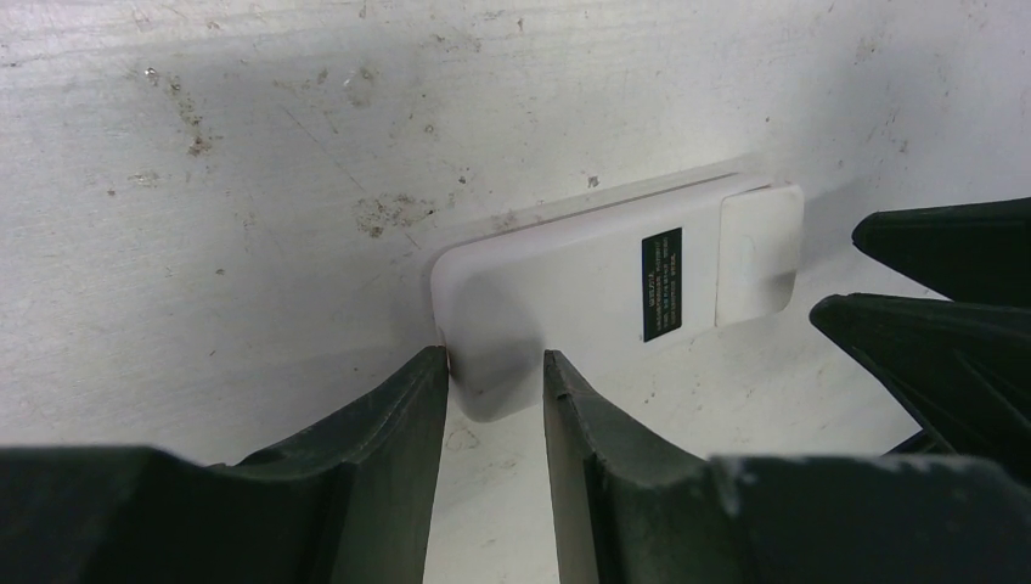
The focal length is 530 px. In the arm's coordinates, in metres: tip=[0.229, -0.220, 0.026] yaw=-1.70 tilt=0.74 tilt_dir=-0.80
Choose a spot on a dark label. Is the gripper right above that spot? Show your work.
Dark label: at (660, 248)
Spot straight below the gripper: (490, 354)
Error right in the picture ≈ 0.060 m
Error up in the picture ≈ 0.025 m
Picture right, in the arm's axes = (cos(yaw), sin(yaw)) = (cos(-1.70), sin(-1.70)) = (-0.129, -0.992)
Picture up, in the arm's axes = (-sin(yaw), cos(yaw)) = (0.992, -0.129)
Move = error right × picture right + error up × picture up = 0.060 × (-0.129, -0.992) + 0.025 × (0.992, -0.129) = (0.017, -0.063) m
Target = tip + move = (0.229, -0.220) + (0.017, -0.063) = (0.246, -0.283) m
Length of the move = √(0.017² + (-0.063)²) = 0.065 m
Lined up (within 0.02 m)? 0.065 ≥ 0.02, so no
